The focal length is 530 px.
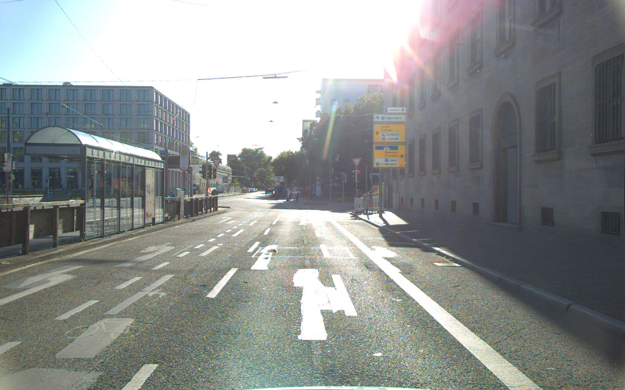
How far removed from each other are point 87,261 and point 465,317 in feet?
26.3

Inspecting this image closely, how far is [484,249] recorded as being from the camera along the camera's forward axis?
13202 mm

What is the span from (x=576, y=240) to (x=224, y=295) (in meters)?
10.3

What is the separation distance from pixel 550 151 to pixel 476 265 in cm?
672

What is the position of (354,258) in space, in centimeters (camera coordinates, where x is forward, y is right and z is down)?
(1210, 85, 146)

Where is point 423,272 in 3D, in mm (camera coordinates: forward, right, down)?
(10162, 2046, 1487)

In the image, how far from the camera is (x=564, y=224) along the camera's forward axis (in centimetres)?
1532

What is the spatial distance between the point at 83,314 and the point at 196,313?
4.45 ft

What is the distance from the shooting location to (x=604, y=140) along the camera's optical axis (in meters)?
13.1

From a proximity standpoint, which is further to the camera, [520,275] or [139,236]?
[139,236]

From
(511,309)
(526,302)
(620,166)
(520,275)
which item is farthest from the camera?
(620,166)

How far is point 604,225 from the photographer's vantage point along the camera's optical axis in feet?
44.0

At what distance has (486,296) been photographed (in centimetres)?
799

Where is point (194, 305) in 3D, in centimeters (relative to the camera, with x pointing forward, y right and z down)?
(702, -165, 144)

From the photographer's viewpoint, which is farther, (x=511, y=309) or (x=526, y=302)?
(x=526, y=302)

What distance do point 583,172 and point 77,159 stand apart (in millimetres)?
15493

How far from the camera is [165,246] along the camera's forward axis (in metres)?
14.1

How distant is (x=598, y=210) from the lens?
13.6 m

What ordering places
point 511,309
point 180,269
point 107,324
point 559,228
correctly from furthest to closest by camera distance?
point 559,228 → point 180,269 → point 511,309 → point 107,324

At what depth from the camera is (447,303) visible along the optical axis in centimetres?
731

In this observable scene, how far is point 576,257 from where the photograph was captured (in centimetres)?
1107

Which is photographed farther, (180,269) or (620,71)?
(620,71)

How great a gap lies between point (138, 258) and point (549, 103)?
12.6 m
